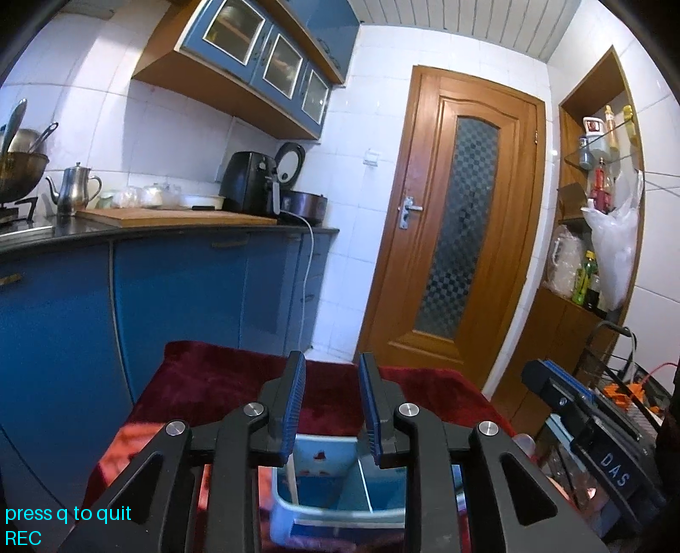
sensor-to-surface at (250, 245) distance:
32.0 inches
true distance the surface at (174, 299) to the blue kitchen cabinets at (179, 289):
1.1 inches
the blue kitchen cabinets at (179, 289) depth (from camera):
22.5 inches
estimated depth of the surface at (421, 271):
54.1 inches
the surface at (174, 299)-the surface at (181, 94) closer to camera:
The surface at (174, 299)
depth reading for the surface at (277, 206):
41.5 inches
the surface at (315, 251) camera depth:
53.1 inches
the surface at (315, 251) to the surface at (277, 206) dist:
14.3 inches
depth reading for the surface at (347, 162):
55.1 inches
